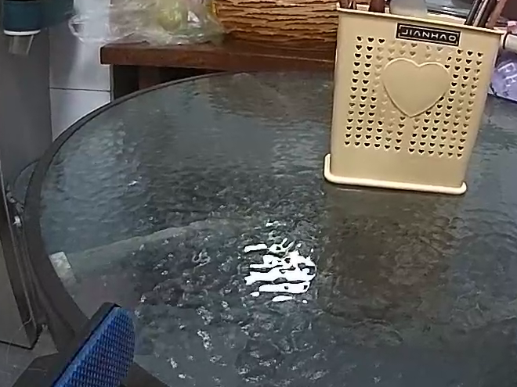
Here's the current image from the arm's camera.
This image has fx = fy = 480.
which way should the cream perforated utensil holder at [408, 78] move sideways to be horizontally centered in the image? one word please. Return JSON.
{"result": "left"}

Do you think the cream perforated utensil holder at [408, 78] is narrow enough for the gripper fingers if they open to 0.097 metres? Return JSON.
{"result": false}

